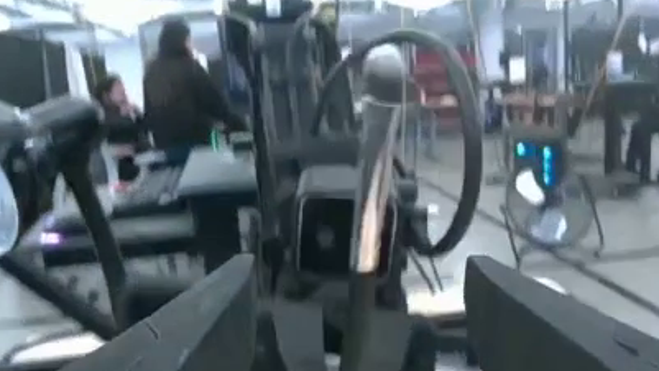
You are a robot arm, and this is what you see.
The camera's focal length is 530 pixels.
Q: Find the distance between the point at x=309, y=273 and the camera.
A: 25.2 centimetres
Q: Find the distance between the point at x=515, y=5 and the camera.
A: 440.8 centimetres
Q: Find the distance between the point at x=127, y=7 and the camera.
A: 389.9 centimetres
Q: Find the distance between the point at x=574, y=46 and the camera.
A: 446.3 centimetres
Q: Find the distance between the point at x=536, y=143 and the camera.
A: 388.8 centimetres
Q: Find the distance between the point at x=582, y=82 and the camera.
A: 451.0 centimetres
